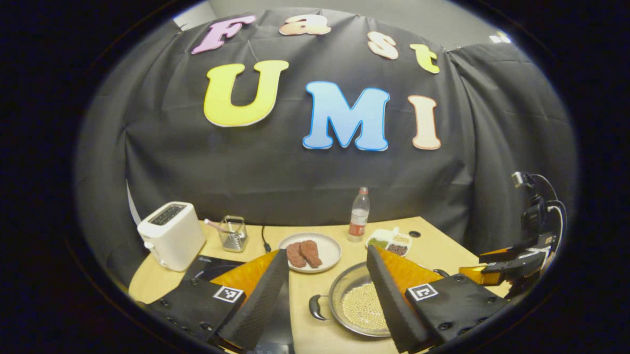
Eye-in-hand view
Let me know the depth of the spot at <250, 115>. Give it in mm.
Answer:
Somewhere near 587 millimetres.
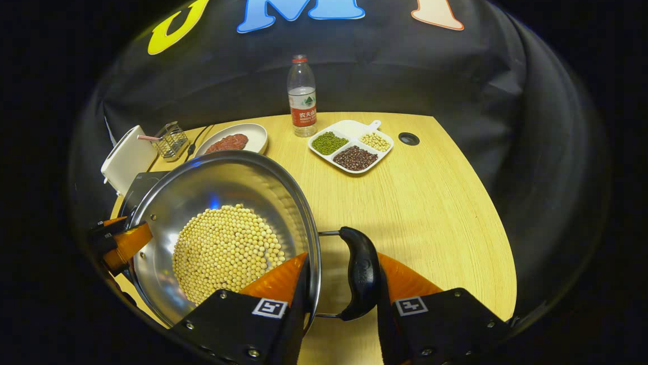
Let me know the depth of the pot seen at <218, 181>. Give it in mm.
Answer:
Somewhere near 208 millimetres.
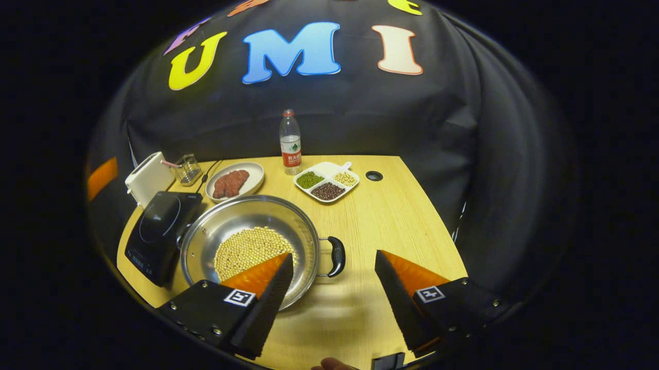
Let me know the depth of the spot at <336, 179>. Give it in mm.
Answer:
Somewhere near 448 millimetres.
